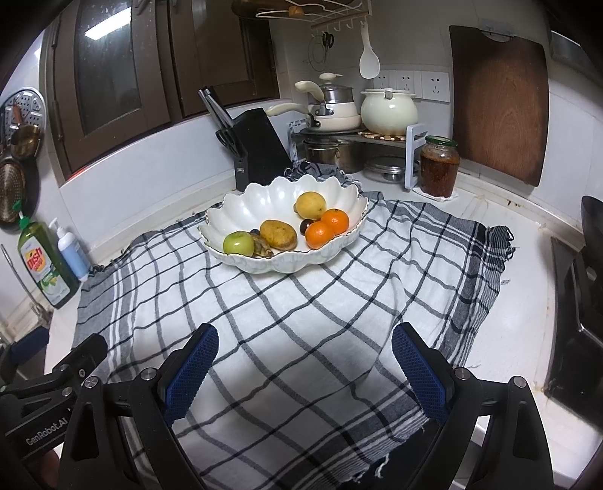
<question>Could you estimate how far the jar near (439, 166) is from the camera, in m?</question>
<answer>0.448m</answer>
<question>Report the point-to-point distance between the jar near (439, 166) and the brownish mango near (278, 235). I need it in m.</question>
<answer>0.408m</answer>
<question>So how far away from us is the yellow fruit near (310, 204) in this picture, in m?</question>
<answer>0.417m</answer>
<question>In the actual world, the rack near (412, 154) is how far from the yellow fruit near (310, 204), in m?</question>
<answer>0.291m</answer>
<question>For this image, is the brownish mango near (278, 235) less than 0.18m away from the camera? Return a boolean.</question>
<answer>False</answer>
